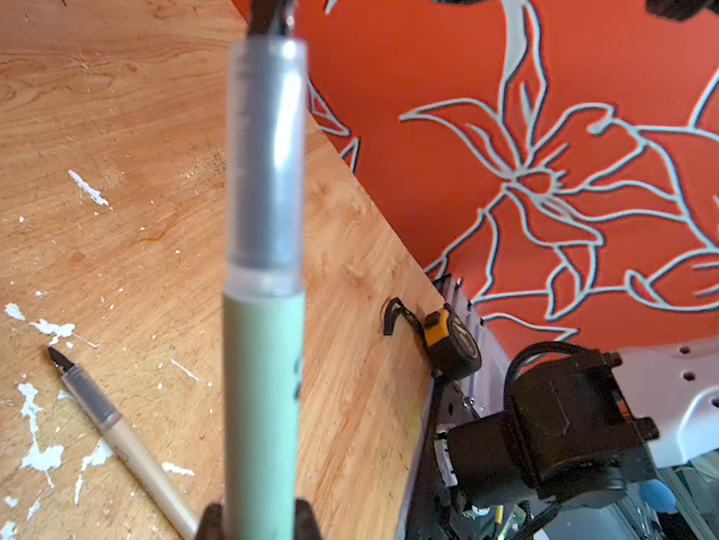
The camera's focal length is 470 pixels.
**The point at (207,240) — depth? A rough figure will do.**
It's about 32 cm away.

**how far is it the point at (503,34) to the point at (5,430)
A rough figure will do.**
It's about 61 cm.

**Which has more distance from the camera: the point at (150,70) or the point at (503,34)?**
Probably the point at (503,34).

**Which is nearer to the camera, would you say: the point at (539,173) or the point at (58,311)?**
Going with the point at (58,311).

